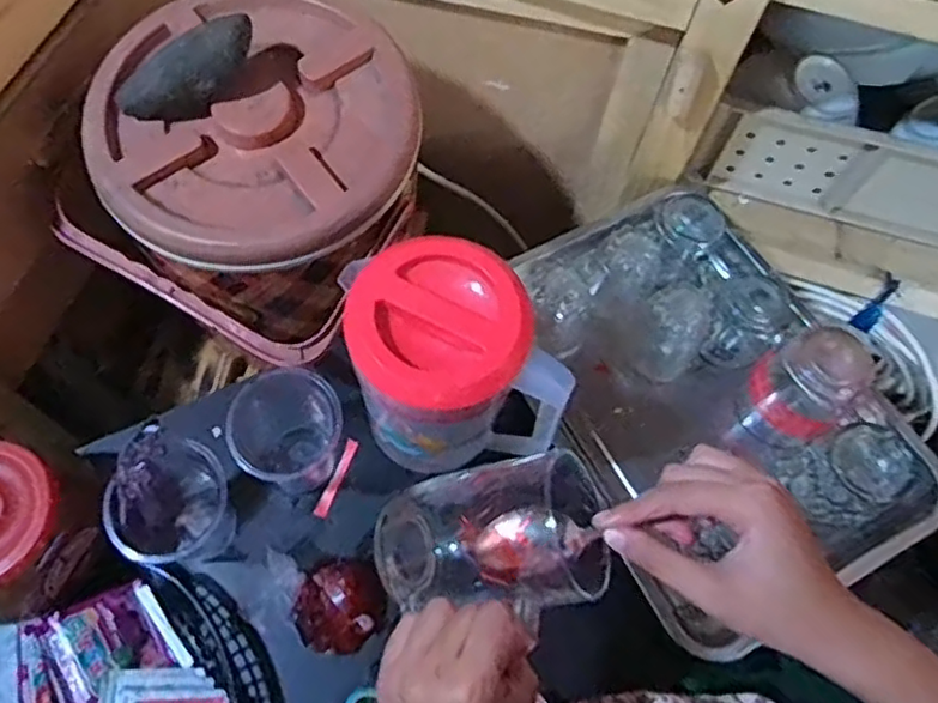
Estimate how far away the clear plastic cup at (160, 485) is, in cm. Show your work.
Endpoints: (156, 422), (156, 566)
Actual span ≈ 11.5 cm
Span in pixels = 566 - 422 = 144 px
Focal length ≈ 750 px
Depth = focal length × actual span / span in pixels = 750 × 11.5 / 144 = 59.9 cm
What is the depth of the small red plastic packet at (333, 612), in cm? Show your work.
Endpoints: (339, 559), (339, 655)
Actual span ≈ 7.8 cm
Span in pixels = 655 - 559 = 96 px
Depth = focal length × actual span / span in pixels = 750 × 7.8 / 96 = 60.9 cm
